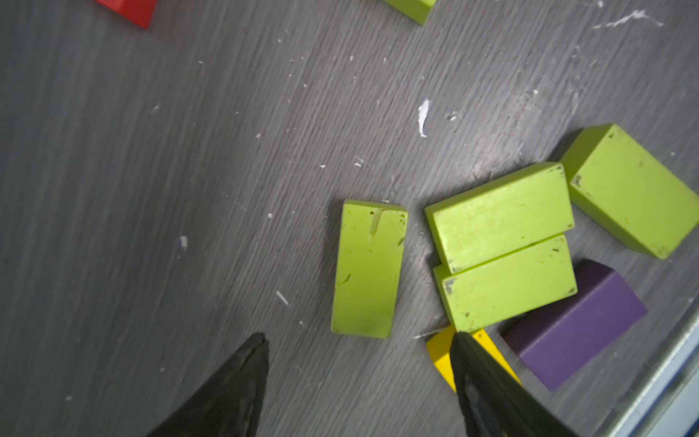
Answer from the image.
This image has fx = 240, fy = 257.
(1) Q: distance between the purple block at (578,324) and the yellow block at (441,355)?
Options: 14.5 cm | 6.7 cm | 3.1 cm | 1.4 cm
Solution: 6.7 cm
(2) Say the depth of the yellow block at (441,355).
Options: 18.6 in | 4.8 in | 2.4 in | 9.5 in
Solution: 4.8 in
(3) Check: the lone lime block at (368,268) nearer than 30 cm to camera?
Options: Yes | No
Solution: Yes
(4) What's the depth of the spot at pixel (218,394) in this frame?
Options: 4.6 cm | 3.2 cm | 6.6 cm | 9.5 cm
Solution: 6.6 cm
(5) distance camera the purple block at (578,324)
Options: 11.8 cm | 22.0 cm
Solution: 11.8 cm
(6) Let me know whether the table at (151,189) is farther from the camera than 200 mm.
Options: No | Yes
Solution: No
